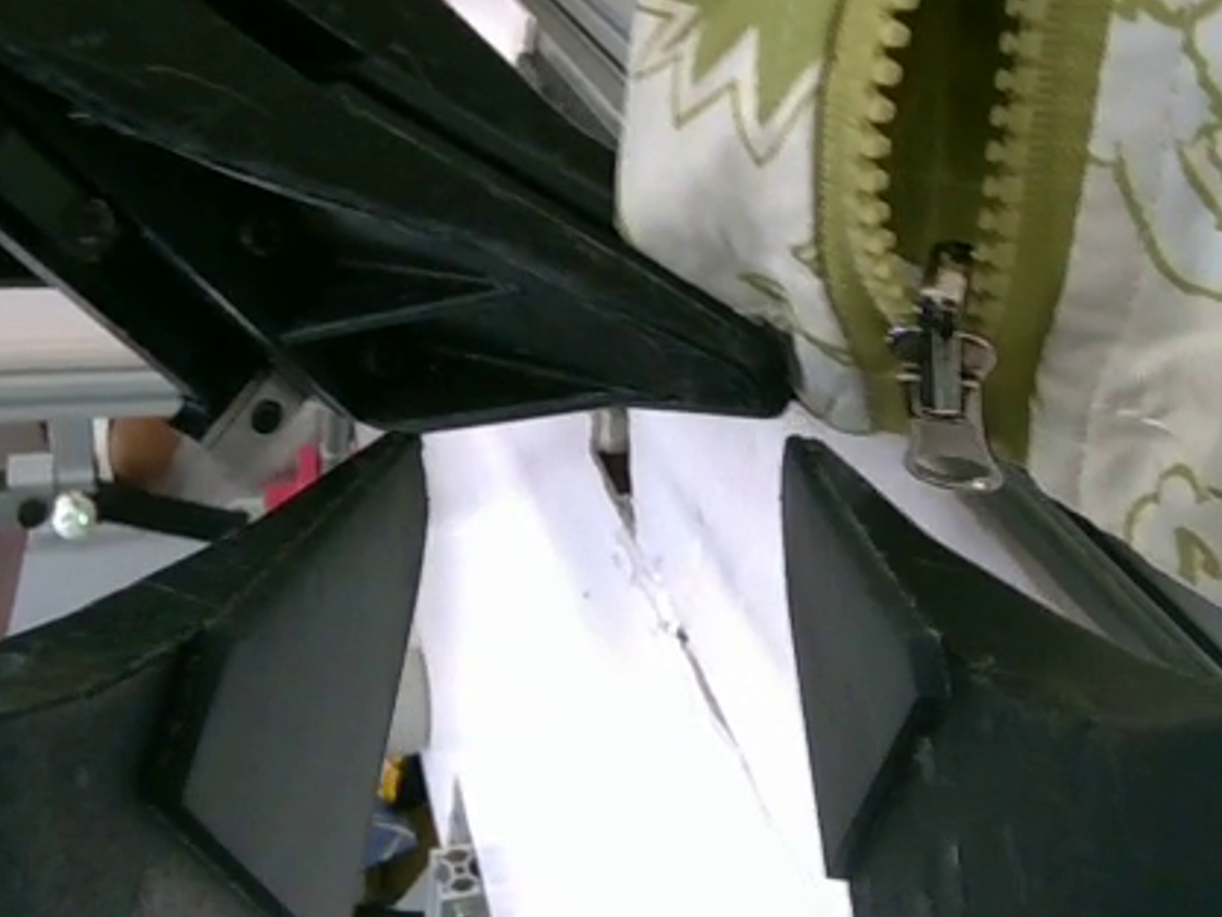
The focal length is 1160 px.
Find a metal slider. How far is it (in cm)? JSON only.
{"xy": [948, 388], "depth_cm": 12.6}
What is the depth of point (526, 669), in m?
0.603
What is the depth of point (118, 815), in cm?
6.5
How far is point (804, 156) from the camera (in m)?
0.121
